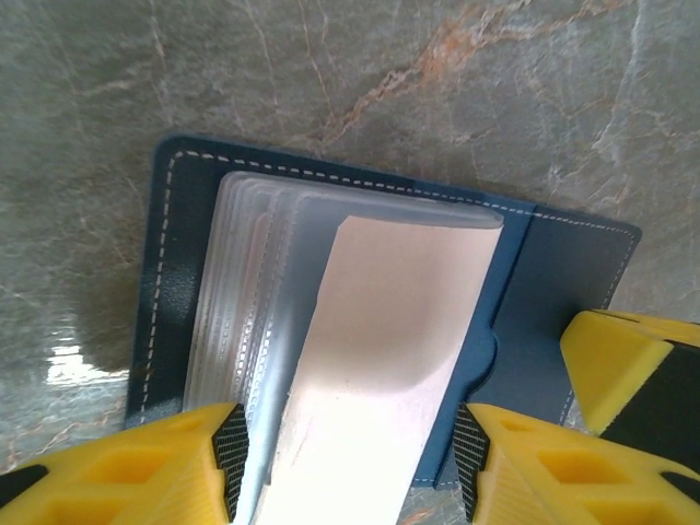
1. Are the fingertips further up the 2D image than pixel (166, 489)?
Yes.
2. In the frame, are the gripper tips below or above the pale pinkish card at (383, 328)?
Below.
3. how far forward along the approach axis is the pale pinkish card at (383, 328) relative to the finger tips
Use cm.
1.4 centimeters.
